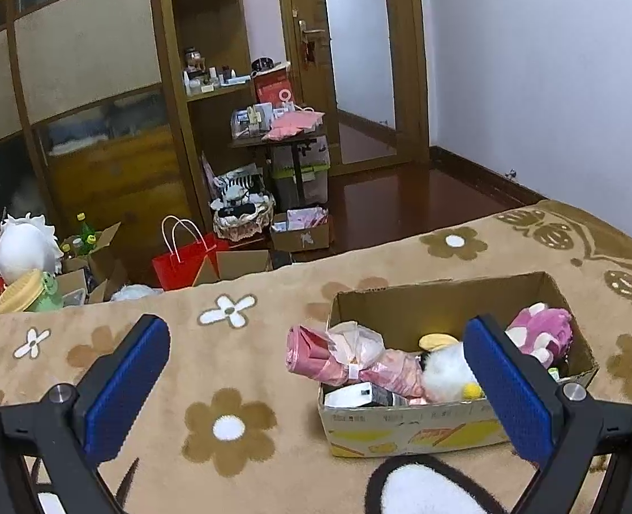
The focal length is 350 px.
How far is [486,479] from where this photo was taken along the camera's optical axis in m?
0.262

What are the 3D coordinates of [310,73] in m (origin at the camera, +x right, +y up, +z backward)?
(-0.030, 1.046, -1.808)

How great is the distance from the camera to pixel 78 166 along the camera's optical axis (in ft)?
4.112

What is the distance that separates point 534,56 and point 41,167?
7.545ft

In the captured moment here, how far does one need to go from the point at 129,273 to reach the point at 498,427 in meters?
1.538

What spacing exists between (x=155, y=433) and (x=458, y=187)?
203.5 centimetres

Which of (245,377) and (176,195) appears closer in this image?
(245,377)

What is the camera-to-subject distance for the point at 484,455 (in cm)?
28.4

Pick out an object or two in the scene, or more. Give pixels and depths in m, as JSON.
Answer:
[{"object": "tan flower blanket", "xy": [232, 425], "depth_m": 0.360}]

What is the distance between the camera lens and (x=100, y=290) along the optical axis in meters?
0.883

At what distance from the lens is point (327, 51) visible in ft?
5.823

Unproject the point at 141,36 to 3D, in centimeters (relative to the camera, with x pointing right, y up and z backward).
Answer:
(-67.2, 81.5, -101.1)

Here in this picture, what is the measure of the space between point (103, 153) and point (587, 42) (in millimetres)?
2123

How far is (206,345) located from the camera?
0.474 m

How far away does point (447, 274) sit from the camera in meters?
0.530

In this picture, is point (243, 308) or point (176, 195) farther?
point (176, 195)

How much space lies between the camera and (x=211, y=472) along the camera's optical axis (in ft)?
1.012
